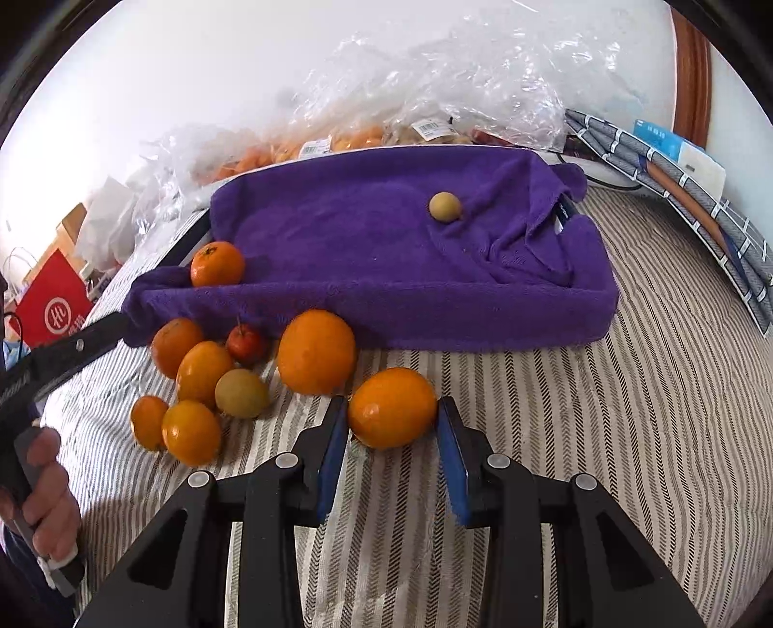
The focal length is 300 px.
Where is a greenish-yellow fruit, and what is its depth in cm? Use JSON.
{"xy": [241, 392], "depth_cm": 12.7}
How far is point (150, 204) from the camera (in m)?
0.283
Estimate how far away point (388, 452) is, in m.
0.121
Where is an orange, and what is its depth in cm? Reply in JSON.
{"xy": [393, 408], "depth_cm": 10.4}
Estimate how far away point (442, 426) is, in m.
0.103
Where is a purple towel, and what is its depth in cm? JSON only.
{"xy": [363, 241], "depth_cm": 21.2}
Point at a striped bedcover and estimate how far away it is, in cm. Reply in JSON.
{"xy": [603, 435], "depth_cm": 10.6}
